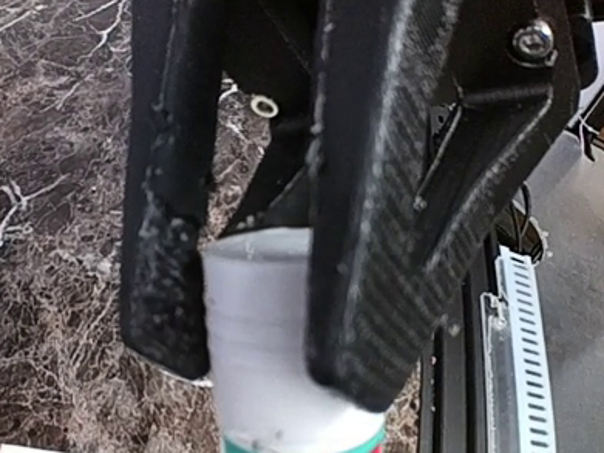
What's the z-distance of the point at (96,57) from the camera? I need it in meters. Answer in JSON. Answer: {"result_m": 0.520}
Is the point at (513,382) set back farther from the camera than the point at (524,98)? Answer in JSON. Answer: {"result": true}
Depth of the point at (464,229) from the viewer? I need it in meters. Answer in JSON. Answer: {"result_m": 0.065}
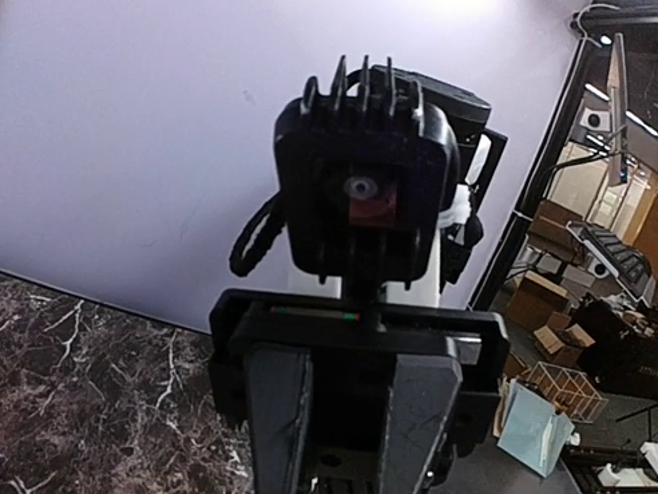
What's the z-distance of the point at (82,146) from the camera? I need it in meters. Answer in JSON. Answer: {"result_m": 0.689}
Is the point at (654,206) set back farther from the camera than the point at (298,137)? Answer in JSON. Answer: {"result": true}
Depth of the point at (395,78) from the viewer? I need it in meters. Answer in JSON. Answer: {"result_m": 0.093}
